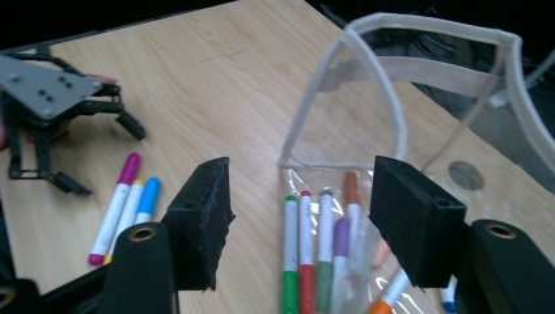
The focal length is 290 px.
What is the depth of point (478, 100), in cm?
27.1
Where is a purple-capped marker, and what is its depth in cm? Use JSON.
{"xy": [101, 246], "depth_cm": 28.5}
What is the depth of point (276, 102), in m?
0.446
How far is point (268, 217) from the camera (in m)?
0.336
